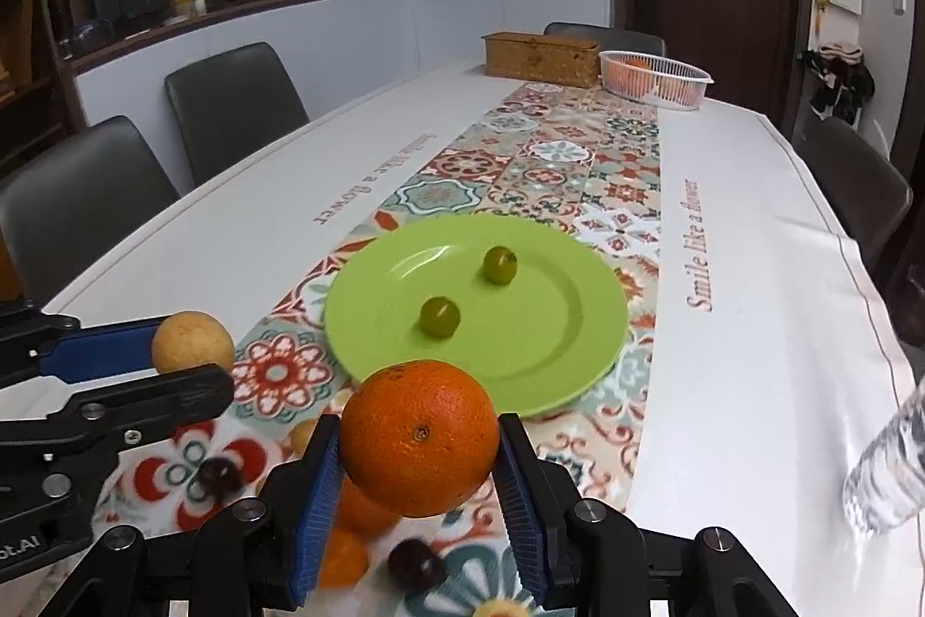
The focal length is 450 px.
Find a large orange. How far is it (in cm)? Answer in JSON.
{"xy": [418, 428], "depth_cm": 9.9}
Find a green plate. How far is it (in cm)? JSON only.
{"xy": [543, 336], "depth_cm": 30.2}
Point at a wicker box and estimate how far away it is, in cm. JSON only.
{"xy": [559, 60], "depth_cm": 83.8}
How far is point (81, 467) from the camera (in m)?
0.075
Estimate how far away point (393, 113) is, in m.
0.746
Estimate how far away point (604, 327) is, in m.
0.287
